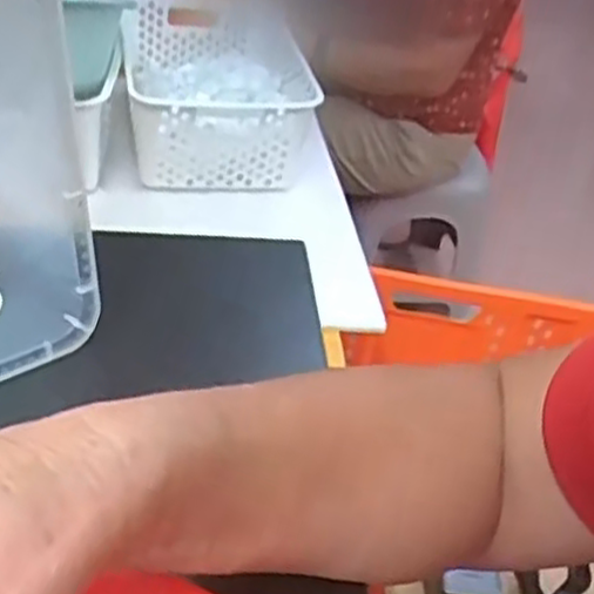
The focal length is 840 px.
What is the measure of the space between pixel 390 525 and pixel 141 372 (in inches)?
9.28

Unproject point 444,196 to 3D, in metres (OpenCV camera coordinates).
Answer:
(0.271, -0.184, 1.645)

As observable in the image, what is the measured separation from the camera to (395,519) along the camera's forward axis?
0.921 feet

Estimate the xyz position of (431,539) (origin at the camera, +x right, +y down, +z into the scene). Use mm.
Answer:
(46, 83, 289)

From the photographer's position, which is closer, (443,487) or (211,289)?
(443,487)

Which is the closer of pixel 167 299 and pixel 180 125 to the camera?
pixel 167 299

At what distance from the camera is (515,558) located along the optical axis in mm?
329

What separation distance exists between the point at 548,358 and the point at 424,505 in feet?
0.289

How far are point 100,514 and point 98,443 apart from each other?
0.058 feet

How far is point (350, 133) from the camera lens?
1311 millimetres

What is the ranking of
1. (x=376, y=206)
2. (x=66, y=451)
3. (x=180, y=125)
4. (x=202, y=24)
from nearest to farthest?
1. (x=66, y=451)
2. (x=180, y=125)
3. (x=202, y=24)
4. (x=376, y=206)

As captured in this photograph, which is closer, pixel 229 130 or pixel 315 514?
pixel 315 514

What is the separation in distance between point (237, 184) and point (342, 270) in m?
0.213

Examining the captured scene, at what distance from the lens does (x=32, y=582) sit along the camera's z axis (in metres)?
0.155

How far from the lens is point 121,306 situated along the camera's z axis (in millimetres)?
468

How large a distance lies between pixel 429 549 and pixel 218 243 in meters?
0.231

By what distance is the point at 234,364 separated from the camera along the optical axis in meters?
0.482

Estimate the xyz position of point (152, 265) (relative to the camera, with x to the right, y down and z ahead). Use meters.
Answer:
(-0.081, -0.017, 0.466)

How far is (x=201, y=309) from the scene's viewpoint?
472 millimetres

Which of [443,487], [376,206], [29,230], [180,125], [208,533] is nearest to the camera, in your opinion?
[208,533]

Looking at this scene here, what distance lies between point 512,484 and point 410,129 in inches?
46.36

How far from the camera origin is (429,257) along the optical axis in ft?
6.708

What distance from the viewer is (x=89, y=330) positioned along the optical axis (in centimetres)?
38.0
